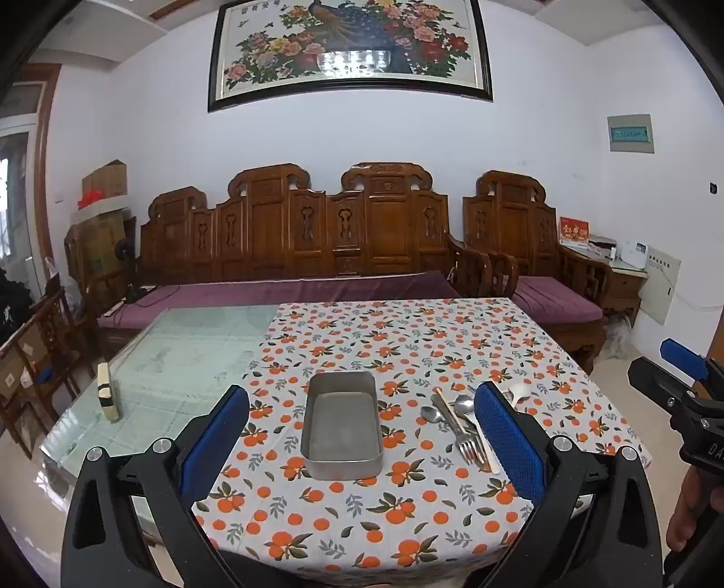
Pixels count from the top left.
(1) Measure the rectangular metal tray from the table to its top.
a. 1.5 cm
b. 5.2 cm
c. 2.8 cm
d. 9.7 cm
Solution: b
